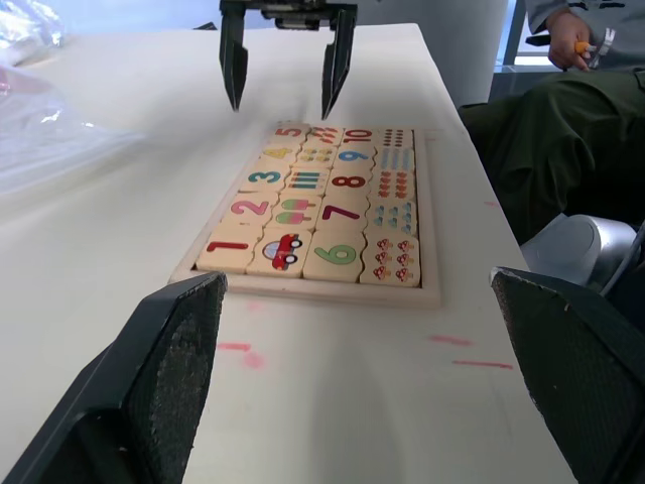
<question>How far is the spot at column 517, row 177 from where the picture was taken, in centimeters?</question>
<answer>76.1 cm.</answer>
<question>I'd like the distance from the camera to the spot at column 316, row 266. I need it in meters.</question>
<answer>0.192 m.</answer>
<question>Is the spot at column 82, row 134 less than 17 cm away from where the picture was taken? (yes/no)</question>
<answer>No.</answer>
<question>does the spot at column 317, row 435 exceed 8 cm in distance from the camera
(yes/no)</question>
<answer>Yes.</answer>
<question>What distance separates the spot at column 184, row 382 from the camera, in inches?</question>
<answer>2.9 in.</answer>
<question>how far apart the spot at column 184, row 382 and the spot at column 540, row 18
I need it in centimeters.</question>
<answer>128.6 cm.</answer>
